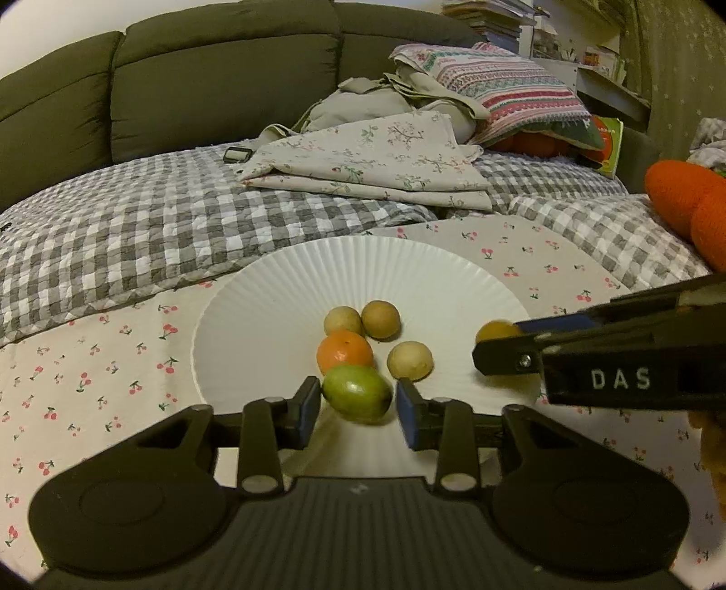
the green fruit near (356, 392) depth:
15.9 cm
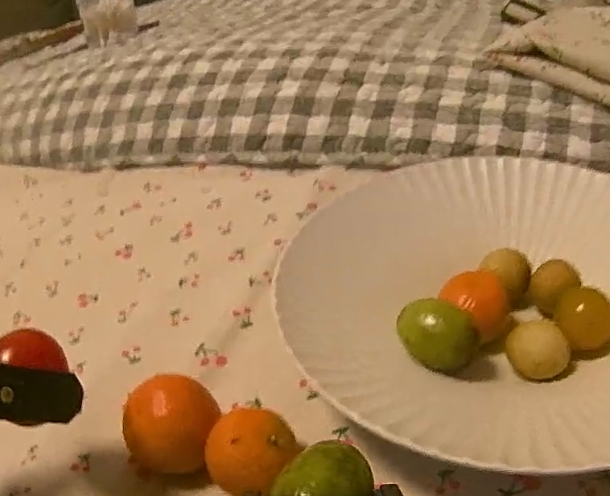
pixel (245, 423) depth:
21.7 cm
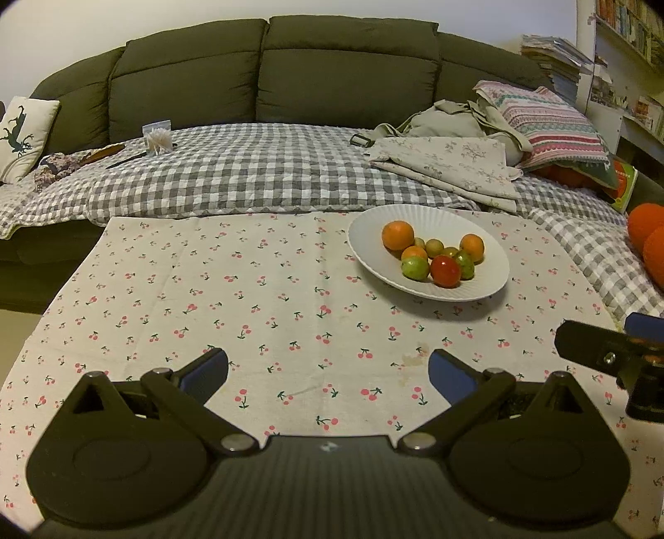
pixel (131, 324) depth:
29.9 cm
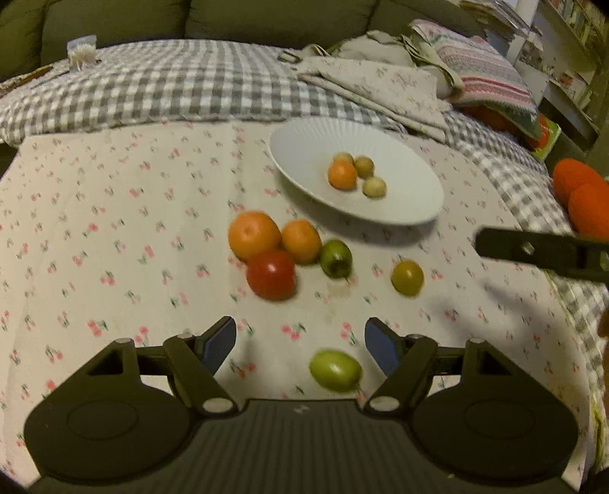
the red tomato near (270, 274) depth:
20.3 cm
